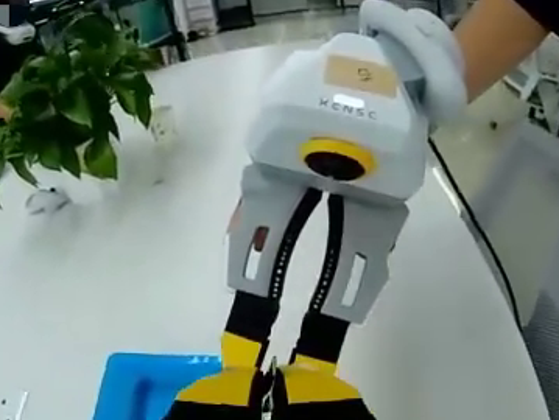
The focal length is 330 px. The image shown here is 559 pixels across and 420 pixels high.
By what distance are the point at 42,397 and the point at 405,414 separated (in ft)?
1.29

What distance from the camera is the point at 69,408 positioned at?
0.837ft

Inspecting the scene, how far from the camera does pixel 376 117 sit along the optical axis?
0.10 metres

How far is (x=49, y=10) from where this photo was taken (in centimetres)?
366.1

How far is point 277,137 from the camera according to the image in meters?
0.11

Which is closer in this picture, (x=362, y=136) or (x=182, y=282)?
(x=362, y=136)

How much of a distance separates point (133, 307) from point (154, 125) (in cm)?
43.5

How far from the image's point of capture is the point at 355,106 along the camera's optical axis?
101 mm

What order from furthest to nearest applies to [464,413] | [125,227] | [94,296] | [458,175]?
1. [458,175]
2. [125,227]
3. [94,296]
4. [464,413]

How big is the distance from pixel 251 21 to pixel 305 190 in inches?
261.65

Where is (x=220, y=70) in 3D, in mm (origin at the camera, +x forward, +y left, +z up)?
(1207, 230, 556)

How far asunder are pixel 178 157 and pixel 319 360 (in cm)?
59.1

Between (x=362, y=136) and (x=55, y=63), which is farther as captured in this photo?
(x=55, y=63)

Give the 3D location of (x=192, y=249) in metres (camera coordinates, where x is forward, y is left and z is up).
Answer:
(0.435, 0.119, -0.054)

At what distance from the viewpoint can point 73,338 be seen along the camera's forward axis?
331mm

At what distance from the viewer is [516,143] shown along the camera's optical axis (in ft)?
1.05

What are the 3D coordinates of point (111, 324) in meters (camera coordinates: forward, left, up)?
(0.347, 0.206, -0.140)

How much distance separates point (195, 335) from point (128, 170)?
457 millimetres

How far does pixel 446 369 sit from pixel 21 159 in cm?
66.6

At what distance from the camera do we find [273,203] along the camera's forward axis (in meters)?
0.16

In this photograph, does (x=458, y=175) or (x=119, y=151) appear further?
(x=458, y=175)

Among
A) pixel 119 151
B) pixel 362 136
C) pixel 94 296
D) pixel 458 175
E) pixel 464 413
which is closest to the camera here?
pixel 362 136

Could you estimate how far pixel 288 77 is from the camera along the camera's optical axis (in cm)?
10.7
